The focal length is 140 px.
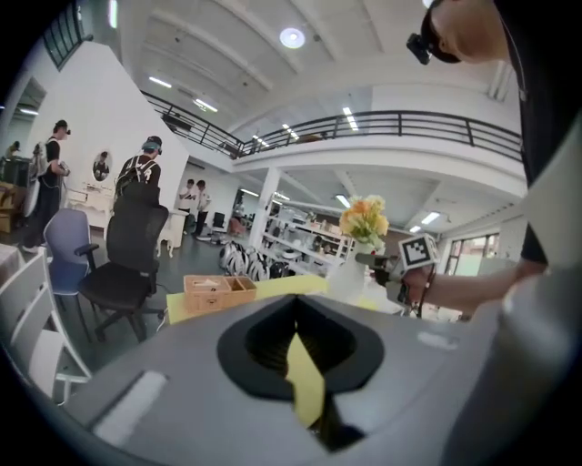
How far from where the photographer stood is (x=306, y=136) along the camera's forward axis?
3.08 metres

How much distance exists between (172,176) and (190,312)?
3.12 meters

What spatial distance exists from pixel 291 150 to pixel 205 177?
4030 mm

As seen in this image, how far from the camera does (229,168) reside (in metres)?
4.66

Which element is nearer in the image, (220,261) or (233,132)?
(220,261)

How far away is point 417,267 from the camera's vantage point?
0.727ft

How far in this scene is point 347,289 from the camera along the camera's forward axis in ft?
1.14

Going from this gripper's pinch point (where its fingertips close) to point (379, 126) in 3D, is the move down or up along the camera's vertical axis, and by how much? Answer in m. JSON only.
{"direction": "up", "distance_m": 2.106}

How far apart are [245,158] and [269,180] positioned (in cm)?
158.8

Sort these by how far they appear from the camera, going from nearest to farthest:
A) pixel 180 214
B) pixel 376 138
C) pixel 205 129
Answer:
pixel 376 138 → pixel 180 214 → pixel 205 129

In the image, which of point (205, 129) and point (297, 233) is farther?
point (205, 129)

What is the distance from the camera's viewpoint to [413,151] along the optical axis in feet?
5.05

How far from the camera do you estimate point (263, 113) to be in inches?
173.65

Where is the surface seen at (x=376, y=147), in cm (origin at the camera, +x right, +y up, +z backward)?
(135.1, 132.7, -184.4)

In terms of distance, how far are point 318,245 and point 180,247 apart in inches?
120.54

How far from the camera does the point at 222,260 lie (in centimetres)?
244.7

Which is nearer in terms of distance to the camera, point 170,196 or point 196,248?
point 170,196

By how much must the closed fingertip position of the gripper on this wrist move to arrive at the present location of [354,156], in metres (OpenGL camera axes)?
(1.036, 1.324, -1.996)

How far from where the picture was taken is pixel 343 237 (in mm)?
2151

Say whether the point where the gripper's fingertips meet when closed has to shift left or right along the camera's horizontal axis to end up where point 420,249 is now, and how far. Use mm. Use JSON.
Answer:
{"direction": "right", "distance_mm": 255}

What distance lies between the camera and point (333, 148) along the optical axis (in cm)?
229.7

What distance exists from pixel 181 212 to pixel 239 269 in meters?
1.75

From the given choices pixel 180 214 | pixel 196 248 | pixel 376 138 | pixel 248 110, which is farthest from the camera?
pixel 248 110

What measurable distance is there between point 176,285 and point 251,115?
679.3cm

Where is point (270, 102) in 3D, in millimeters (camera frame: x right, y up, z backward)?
(-916, 4953, -4178)

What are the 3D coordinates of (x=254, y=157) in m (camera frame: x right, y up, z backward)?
(-1.192, 2.163, -3.742)

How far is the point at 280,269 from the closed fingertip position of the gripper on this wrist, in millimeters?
2393
